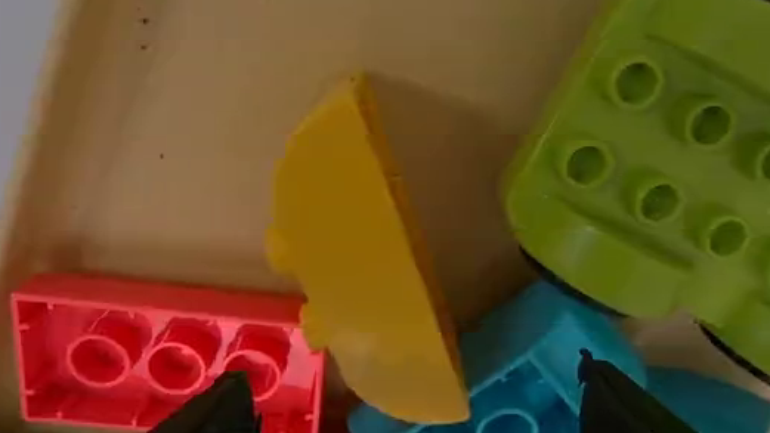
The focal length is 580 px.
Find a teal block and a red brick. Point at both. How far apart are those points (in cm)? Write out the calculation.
Teal block: pixel (522, 417), depth ≈ 12.3 cm
Red brick: pixel (175, 345), depth ≈ 12.1 cm
Difference in the image plane ≈ 7.5 cm
Depth difference = 12.3 − 12.1 = 0.2 cm
Straight-line distance = √(difference in the image plane² + depth difference²) = √(7.5² + 0.2²) = 7.5 cm
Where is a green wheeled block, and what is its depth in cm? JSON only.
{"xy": [699, 151], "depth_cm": 10.2}
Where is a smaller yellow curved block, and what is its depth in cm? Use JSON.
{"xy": [367, 271], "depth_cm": 9.8}
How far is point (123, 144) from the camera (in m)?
0.119
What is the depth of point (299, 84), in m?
0.117
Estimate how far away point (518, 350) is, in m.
0.117
